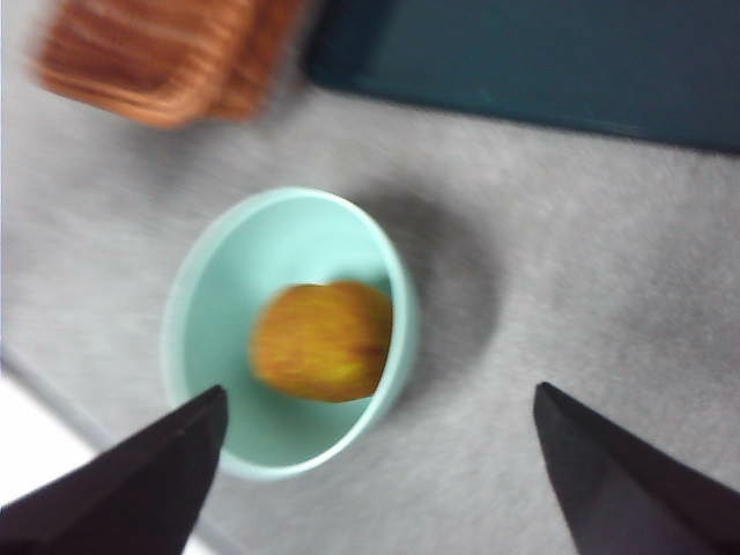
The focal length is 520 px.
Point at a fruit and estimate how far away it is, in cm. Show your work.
Pixel: (322, 335)
Opposite edges: (311, 397), (330, 283)
Apparent size = sqrt((330 - 311)^2 + (397 - 283)^2) = 116 px
True size: about 5.1 cm
Distance from the camera = focal length * true size / apparent size = 520 * 5.1 / 116 = 22.9 cm
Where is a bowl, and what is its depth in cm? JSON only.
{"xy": [283, 237], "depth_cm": 25.5}
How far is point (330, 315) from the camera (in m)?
0.225
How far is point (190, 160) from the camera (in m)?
0.352
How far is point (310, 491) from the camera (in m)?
0.261
